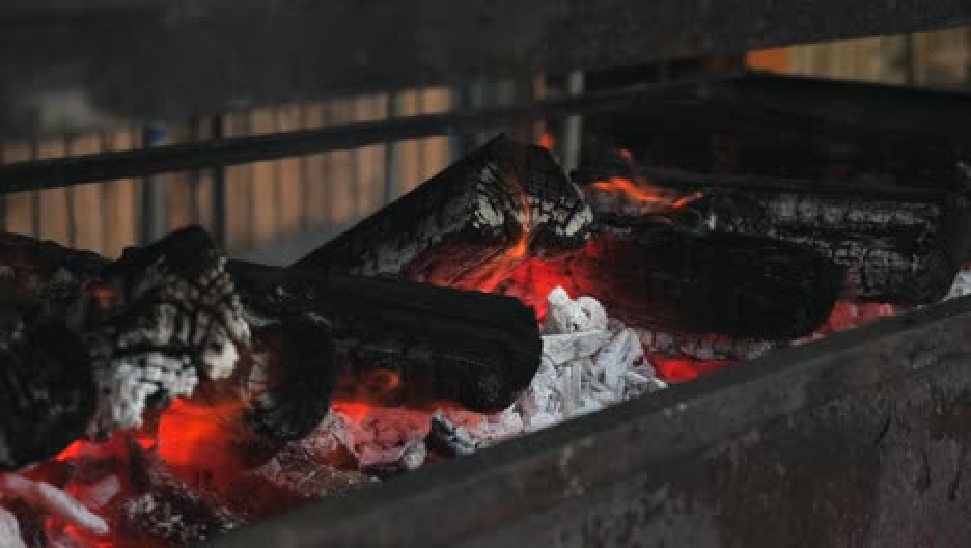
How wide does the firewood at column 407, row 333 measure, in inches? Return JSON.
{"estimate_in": 3.4}
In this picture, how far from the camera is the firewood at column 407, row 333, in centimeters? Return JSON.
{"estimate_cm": 176.0}
